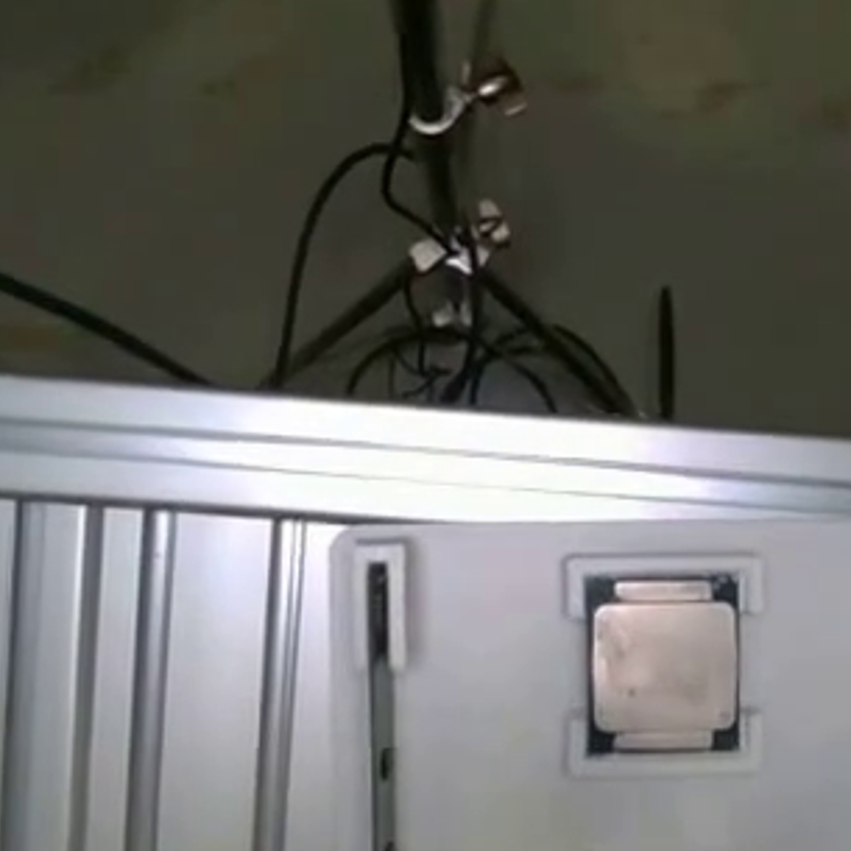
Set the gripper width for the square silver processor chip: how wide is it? That'd be about 4.2 centimeters.
